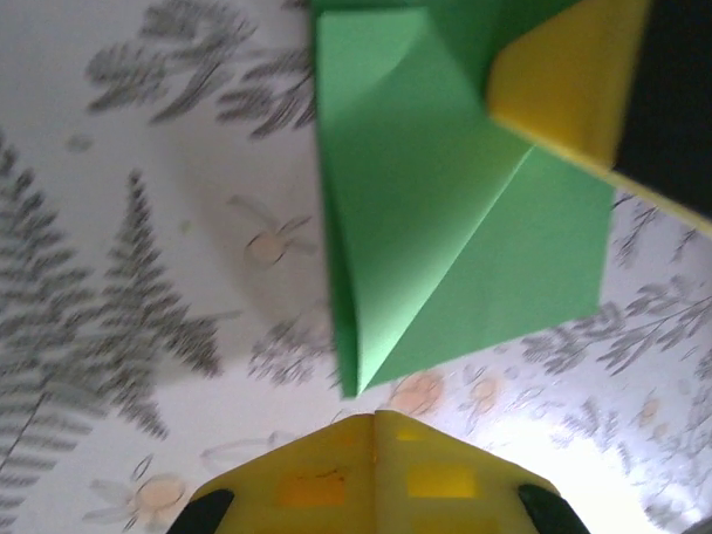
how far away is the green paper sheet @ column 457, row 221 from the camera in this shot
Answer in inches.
4.7

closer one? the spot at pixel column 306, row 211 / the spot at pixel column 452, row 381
spot at pixel column 306, row 211

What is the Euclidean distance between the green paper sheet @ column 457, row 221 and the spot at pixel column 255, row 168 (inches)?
2.1

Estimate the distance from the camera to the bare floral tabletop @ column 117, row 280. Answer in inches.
3.7

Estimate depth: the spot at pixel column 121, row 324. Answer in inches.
3.8

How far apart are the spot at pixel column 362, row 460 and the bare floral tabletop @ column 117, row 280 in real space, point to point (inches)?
2.4

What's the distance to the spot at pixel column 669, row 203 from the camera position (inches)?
3.1

